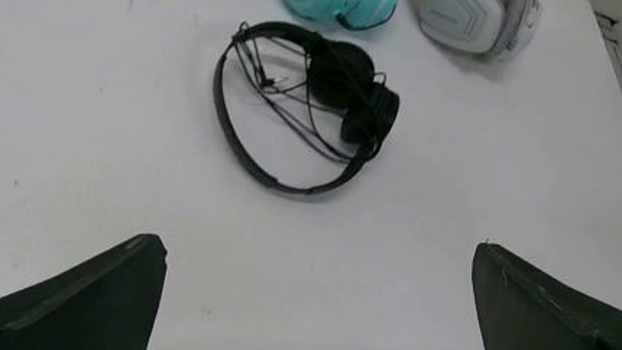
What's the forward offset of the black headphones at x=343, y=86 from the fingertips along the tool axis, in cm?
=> 36.3 centimeters
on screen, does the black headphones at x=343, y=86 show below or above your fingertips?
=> above
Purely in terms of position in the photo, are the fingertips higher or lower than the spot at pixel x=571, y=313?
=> higher
